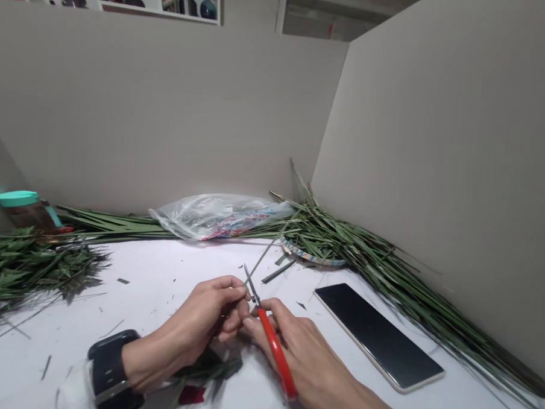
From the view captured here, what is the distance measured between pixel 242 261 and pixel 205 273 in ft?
0.295

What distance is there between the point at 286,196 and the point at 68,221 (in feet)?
2.146

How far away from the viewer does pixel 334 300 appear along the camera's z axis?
13.95 inches

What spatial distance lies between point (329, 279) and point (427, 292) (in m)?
0.146

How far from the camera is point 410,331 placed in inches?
12.78

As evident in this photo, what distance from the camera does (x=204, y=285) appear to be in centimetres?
22.4

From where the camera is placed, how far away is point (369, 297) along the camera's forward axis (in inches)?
14.92

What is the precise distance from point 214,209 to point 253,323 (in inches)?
13.97

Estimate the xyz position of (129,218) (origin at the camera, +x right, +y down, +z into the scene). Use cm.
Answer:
(-40.8, 5.4, 48.4)

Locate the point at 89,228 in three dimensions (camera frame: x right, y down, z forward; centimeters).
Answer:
(-50.4, 8.9, 44.8)

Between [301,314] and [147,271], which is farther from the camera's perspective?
[147,271]

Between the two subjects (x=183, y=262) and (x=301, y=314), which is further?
(x=183, y=262)

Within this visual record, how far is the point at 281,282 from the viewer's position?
1.263 ft

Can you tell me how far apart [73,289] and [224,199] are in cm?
37.2

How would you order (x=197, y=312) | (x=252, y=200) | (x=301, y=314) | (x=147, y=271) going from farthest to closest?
(x=252, y=200)
(x=147, y=271)
(x=301, y=314)
(x=197, y=312)

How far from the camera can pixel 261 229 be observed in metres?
0.518

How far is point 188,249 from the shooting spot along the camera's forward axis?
45.4 cm

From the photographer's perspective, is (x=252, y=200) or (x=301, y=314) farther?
(x=252, y=200)

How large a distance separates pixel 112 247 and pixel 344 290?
0.542 metres

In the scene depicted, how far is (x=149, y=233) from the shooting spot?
46.4cm

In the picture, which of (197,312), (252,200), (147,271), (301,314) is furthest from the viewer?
(252,200)

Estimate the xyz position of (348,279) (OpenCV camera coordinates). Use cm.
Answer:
(15.1, 20.5, 41.8)

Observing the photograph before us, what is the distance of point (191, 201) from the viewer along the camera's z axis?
44.1 centimetres
